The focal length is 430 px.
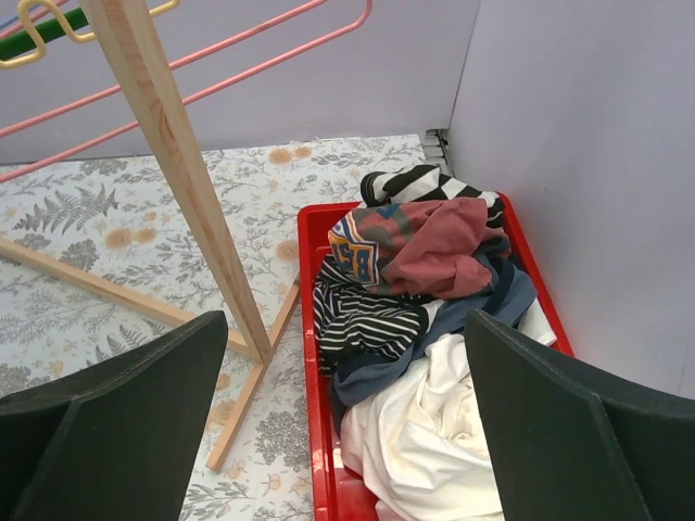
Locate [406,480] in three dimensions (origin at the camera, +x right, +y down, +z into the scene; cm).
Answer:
(5.1, 18.8, 37.0)

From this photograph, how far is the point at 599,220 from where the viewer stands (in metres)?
0.417

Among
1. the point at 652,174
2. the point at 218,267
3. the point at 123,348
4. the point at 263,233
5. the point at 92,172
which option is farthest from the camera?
the point at 92,172

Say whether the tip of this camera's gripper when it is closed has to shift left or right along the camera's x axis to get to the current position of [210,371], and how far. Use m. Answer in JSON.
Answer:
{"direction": "left", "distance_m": 0.041}

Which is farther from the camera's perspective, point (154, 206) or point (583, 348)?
point (154, 206)

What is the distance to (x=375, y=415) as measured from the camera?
1.356 feet

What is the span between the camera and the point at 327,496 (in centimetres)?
39.1

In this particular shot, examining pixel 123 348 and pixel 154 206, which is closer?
pixel 123 348

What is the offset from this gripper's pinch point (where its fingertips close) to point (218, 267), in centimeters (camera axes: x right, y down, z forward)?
(-9.8, -1.7, 17.8)

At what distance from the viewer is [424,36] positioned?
645mm

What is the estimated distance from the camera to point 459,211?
44.1cm

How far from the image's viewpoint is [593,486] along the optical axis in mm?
71

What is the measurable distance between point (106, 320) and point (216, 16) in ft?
1.464

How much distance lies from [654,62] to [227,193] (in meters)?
0.571

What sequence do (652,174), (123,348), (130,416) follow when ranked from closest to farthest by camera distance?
(130,416) → (652,174) → (123,348)

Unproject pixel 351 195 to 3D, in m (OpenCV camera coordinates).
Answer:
(0.006, -0.113, 0.696)

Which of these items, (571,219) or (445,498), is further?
(571,219)

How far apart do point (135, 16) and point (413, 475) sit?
0.379 metres

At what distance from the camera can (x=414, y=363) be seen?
43.4cm

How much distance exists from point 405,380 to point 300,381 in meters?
0.162

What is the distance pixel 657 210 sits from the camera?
348mm

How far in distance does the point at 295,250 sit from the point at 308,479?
311mm

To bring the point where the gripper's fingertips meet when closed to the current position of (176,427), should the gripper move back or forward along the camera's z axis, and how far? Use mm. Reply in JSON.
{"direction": "back", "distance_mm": 43}

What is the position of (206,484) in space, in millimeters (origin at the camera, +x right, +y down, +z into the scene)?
(-155, 241, 464)

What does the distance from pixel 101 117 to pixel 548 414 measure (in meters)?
0.806

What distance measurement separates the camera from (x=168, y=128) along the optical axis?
0.223 m

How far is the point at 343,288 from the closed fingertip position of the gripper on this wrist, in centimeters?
39.2
